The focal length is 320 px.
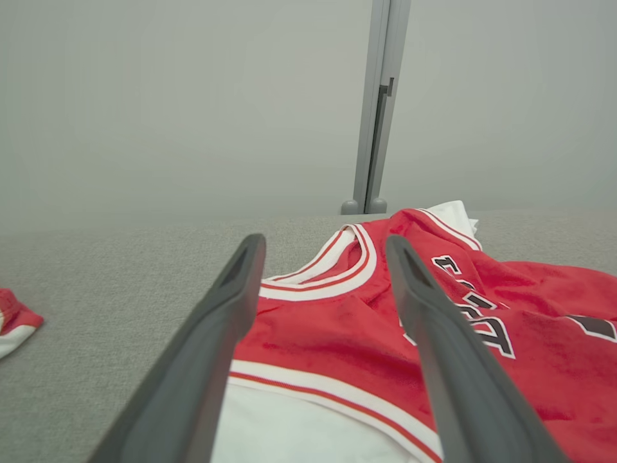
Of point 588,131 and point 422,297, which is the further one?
point 588,131

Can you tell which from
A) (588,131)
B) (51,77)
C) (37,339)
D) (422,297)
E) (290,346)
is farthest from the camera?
(588,131)

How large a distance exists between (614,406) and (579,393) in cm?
2.0

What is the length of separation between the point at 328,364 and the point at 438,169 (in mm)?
612

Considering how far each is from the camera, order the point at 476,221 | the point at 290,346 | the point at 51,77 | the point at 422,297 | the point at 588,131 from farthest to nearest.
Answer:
the point at 588,131, the point at 51,77, the point at 476,221, the point at 290,346, the point at 422,297

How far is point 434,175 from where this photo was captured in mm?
706

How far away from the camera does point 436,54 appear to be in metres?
0.564

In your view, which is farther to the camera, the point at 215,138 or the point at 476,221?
the point at 215,138

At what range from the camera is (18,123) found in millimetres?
583

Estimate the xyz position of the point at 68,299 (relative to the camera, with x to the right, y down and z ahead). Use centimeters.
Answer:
(-20.9, 6.0, 28.4)

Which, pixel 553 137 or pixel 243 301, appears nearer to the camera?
pixel 243 301

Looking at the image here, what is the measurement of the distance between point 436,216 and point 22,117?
2.385 ft

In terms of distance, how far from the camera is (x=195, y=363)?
2.49 inches

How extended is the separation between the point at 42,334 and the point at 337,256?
24.6cm

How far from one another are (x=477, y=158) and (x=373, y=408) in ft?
2.191

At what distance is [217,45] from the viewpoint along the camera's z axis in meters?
0.535

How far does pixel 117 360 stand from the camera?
0.750 feet

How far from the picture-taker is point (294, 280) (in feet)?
0.939

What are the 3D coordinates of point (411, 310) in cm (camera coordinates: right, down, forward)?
(2.7, 2.1, 8.0)

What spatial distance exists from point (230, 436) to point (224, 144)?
54.7cm

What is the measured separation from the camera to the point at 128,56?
21.13 inches

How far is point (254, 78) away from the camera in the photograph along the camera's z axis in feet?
1.859

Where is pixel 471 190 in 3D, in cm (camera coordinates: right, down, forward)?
(39.7, -9.9, 73.1)
